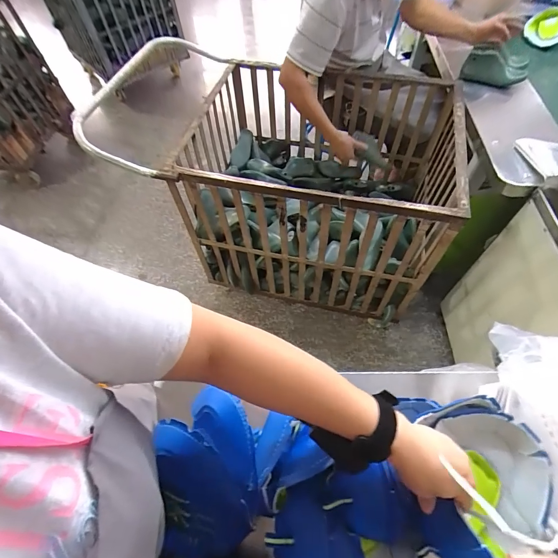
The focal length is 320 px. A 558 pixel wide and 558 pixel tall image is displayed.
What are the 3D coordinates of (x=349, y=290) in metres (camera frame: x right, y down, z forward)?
(0.265, 0.043, 1.214)

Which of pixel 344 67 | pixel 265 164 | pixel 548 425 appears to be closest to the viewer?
pixel 548 425

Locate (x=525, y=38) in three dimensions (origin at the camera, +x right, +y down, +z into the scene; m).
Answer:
(0.944, -0.923, 1.245)

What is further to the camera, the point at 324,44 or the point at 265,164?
the point at 265,164

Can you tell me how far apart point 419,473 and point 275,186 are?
0.702m

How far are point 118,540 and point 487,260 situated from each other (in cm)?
119.6

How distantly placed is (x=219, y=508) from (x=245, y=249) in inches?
33.74

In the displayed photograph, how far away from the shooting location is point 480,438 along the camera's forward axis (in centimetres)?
43.4

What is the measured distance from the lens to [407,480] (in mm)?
331

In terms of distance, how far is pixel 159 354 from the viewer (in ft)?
0.827

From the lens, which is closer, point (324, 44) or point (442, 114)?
point (324, 44)

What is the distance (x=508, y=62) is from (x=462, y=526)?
128.3 cm

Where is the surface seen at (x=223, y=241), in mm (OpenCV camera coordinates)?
(-196, -132, 1150)

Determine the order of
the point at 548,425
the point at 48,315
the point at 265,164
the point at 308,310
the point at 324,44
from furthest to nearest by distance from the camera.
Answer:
the point at 308,310 → the point at 265,164 → the point at 324,44 → the point at 548,425 → the point at 48,315

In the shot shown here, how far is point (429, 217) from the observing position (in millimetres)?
794

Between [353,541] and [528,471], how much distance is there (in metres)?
0.233

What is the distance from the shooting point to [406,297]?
3.688 ft

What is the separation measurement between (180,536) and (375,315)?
1057 mm

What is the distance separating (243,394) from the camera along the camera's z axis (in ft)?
1.049

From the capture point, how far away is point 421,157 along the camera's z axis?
4.318ft

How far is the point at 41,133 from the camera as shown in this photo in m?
2.041

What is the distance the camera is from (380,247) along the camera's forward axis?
1.150 meters

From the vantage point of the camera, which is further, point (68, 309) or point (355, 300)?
point (355, 300)
